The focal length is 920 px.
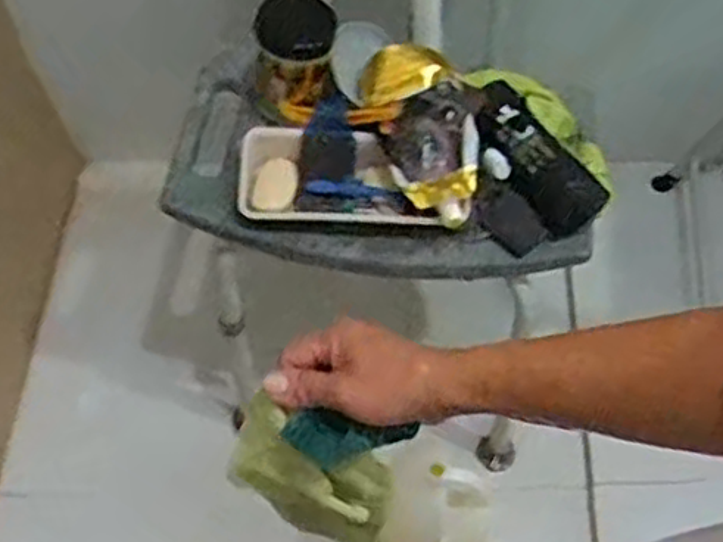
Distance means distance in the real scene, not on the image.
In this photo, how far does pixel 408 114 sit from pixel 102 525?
0.71 meters

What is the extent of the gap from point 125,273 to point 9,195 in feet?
0.75

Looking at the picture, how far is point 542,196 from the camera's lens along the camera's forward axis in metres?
1.07

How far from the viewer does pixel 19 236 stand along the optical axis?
153.4cm

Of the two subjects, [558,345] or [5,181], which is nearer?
[558,345]

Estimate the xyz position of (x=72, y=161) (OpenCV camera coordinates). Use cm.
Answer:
(-47.2, -18.3, 158.8)

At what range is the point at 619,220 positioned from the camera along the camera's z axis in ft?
5.20

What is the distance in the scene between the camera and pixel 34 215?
155.0cm

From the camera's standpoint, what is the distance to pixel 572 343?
48.2 centimetres

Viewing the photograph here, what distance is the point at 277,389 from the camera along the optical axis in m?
0.56

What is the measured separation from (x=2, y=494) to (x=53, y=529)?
0.12 metres

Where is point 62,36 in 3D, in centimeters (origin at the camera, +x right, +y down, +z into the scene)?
(-45.6, -36.3, 147.8)

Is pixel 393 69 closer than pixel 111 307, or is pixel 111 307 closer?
pixel 393 69

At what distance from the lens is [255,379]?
1366 millimetres

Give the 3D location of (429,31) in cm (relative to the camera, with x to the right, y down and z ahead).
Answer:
(9.5, -33.1, 126.2)

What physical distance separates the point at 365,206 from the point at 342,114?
119 mm

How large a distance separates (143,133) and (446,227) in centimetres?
72.6

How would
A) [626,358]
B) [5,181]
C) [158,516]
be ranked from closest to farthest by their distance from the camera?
1. [626,358]
2. [158,516]
3. [5,181]

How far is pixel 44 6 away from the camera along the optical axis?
1.44 metres

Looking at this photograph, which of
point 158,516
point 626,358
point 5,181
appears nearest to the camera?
point 626,358

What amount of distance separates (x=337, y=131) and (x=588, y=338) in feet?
2.23

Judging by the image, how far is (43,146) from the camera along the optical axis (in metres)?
1.56

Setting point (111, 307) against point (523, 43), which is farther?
point (111, 307)
